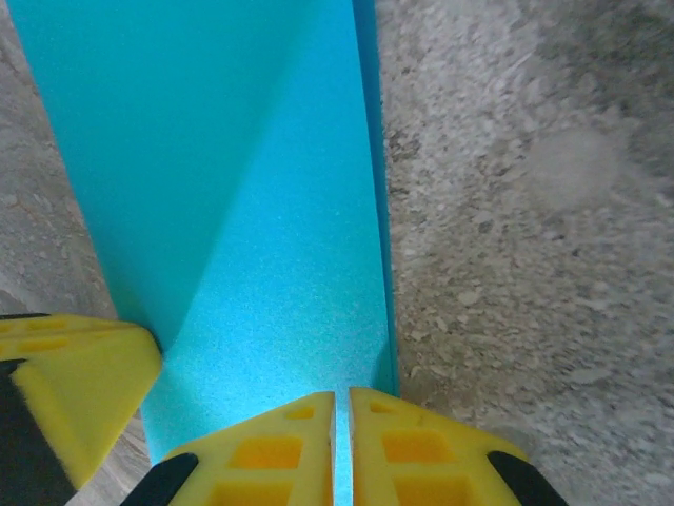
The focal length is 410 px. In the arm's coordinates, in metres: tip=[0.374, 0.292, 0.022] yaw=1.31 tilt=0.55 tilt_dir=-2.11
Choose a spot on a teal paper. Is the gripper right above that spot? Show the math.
Teal paper: pixel (209, 120)
Going straight down, the gripper lands at: (351, 399)
Gap right in the image ≈ -0.031 m
Gap up in the image ≈ 0.063 m
Image right, in the arm's axes = (cos(yaw), sin(yaw)) = (cos(1.31), sin(1.31)) = (0.258, 0.966)
Image up, in the arm's axes = (-sin(yaw), cos(yaw)) = (-0.966, 0.258)
Move = gap right * image right + gap up * image up = -0.031 * (0.258, 0.966) + 0.063 * (-0.966, 0.258) = (-0.069, -0.014) m
Goal = tip + move = (0.374, 0.292) + (-0.069, -0.014) = (0.305, 0.278) m
Distance to move = sqrt((-0.069)^2 + (-0.014)^2) = 0.070 m
Lined up (within 0.02 m)? 0.070 >= 0.02, so no
